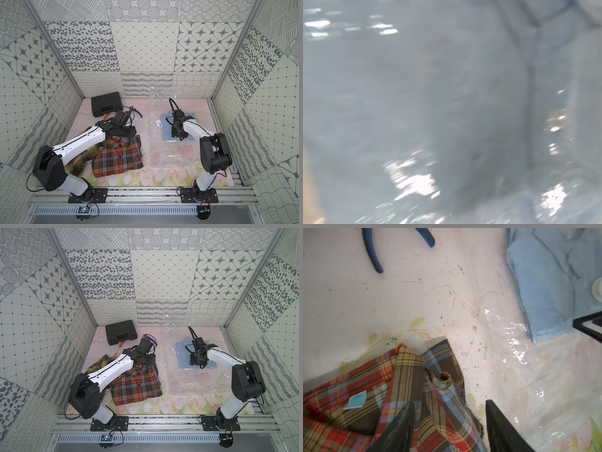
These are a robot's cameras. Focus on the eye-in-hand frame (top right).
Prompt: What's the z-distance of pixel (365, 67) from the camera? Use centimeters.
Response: about 13.0 centimeters

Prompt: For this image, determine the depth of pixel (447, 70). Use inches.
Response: about 4.8 inches

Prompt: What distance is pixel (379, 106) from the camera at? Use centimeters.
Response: about 13.3 centimeters

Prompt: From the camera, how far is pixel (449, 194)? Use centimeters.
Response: about 14.0 centimeters

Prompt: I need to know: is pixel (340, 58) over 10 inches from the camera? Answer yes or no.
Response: no

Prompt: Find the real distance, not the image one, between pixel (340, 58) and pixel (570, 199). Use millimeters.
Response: about 158 millimeters

